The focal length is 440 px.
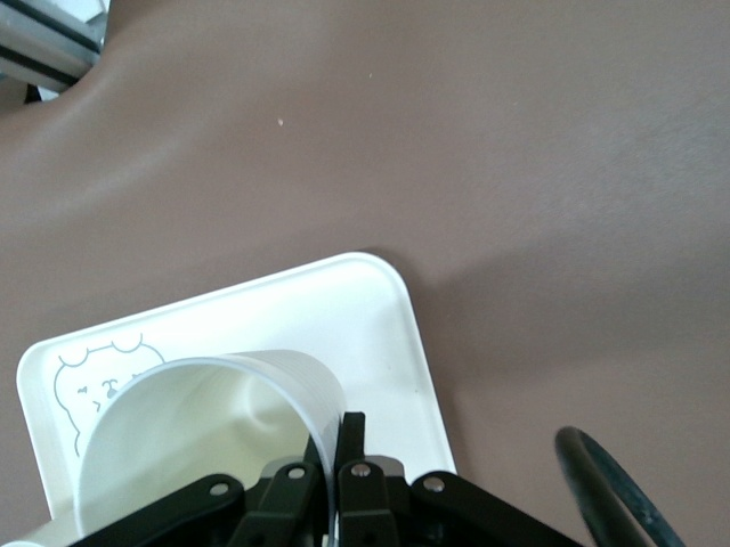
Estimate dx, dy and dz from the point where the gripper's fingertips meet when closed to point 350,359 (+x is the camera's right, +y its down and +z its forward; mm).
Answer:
(0, -5, 121)

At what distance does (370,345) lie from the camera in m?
0.282

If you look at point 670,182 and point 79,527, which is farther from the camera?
point 670,182

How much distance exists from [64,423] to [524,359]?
13.65 inches

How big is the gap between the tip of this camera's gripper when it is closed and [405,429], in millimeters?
127

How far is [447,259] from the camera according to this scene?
0.270 meters

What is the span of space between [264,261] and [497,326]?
0.157m

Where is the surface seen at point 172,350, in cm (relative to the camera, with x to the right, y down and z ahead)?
(-14.0, 5.4, 31.6)

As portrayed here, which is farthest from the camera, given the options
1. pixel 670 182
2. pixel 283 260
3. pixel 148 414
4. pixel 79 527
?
pixel 283 260

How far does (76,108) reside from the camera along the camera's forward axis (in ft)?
1.049

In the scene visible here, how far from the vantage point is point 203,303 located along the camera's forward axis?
307mm

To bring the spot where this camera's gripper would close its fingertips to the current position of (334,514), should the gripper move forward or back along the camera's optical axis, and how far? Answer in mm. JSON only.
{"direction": "back", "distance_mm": 37}

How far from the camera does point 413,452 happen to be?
279 mm

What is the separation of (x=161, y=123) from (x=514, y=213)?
0.248 meters

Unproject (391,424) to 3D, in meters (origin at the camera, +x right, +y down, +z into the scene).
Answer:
(0.015, 0.095, 0.282)

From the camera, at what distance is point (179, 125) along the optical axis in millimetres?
306

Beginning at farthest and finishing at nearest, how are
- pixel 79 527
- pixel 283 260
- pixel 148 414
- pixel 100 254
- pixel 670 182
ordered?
pixel 100 254 > pixel 283 260 > pixel 670 182 > pixel 148 414 > pixel 79 527

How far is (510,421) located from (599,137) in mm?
173

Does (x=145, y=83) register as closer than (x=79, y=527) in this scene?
No

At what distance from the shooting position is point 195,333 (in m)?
0.311

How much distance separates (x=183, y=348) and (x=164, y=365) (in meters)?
0.187

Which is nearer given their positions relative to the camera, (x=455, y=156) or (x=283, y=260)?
(x=455, y=156)

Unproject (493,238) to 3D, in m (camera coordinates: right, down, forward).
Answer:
(0.075, -0.022, 0.263)

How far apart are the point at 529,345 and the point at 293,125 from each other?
0.664ft

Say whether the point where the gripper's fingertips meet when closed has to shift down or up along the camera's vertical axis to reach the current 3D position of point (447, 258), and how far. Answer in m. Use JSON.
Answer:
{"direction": "up", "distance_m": 0.070}

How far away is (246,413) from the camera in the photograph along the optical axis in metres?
0.207

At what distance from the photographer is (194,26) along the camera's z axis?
299 mm
